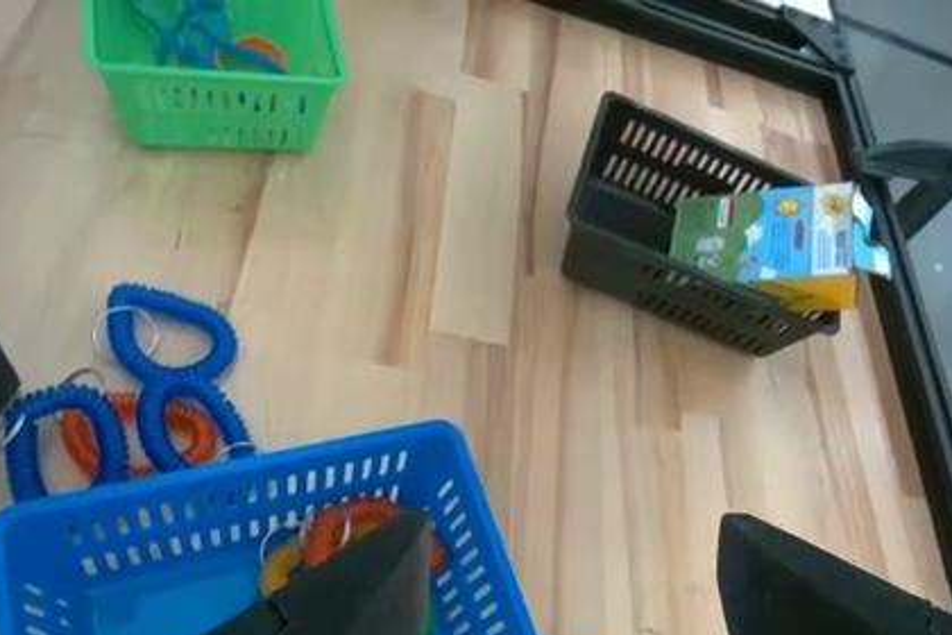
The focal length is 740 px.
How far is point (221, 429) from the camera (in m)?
0.30
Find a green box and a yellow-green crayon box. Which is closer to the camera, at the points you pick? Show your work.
Green box: at (187, 105), depth ≈ 34.6 cm
Yellow-green crayon box: at (780, 241), depth ≈ 38.7 cm
Comparison: 34.6 < 38.7
Closer: green box
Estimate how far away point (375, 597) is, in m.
0.08
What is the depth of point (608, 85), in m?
0.52
